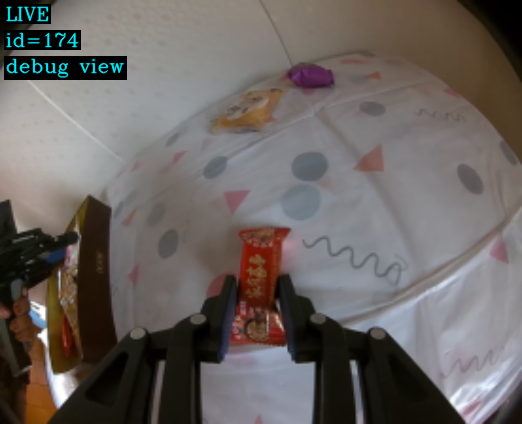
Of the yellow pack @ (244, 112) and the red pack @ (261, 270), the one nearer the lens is the red pack.
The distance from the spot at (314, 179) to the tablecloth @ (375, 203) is 5.1 cm.
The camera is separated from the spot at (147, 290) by 17.4 cm.
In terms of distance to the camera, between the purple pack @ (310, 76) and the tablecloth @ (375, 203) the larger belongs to the purple pack.
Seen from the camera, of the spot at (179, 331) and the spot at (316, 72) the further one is the spot at (316, 72).
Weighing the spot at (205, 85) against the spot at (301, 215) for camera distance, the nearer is the spot at (301, 215).
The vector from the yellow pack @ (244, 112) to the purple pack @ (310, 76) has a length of 9.7 cm.
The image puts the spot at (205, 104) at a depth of 30.2 cm.
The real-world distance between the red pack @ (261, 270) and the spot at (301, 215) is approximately 5.4 cm.
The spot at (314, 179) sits 14.7 cm from the camera.
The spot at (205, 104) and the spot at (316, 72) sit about 20.5 cm from each other.
